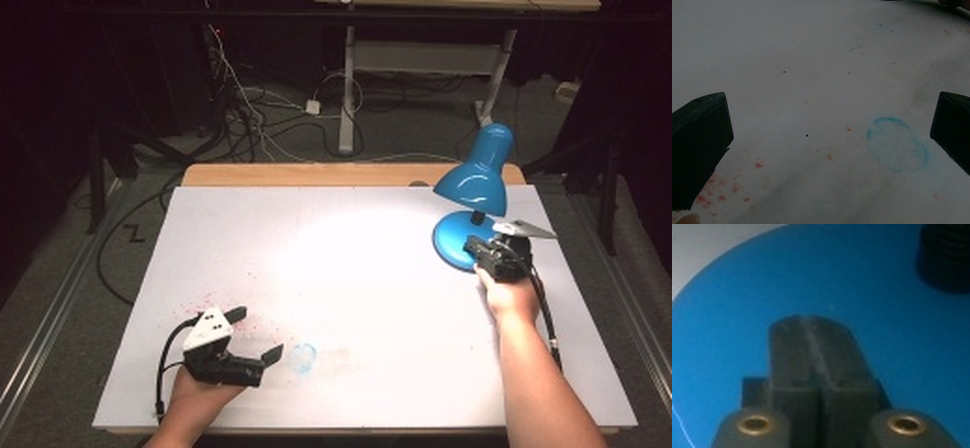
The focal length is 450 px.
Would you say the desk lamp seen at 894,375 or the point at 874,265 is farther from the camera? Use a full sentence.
Of the desk lamp seen at 894,375 and the point at 874,265, the one sitting further away is the point at 874,265.

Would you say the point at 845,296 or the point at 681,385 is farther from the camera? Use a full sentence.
Of the point at 845,296 and the point at 681,385, the one sitting further away is the point at 845,296.

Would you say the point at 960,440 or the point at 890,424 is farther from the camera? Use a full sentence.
Of the point at 960,440 and the point at 890,424, the one sitting further away is the point at 960,440.

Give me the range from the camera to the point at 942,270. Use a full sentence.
Relative to the camera, the point at 942,270 sits at a depth of 140 millimetres.

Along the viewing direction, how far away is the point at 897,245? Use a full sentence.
The estimated depth of the point at 897,245 from the camera is 158 millimetres.

